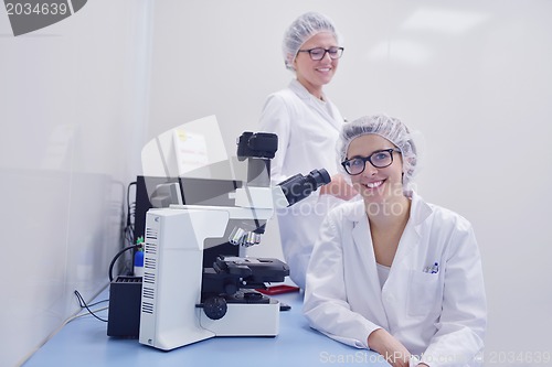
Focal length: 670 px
In reality, the white hair net at <383, 131> is 0.22 meters wide.
If the microscope and the black eyeglasses at <373, 160> were placed side by side, the bigger would be the microscope.
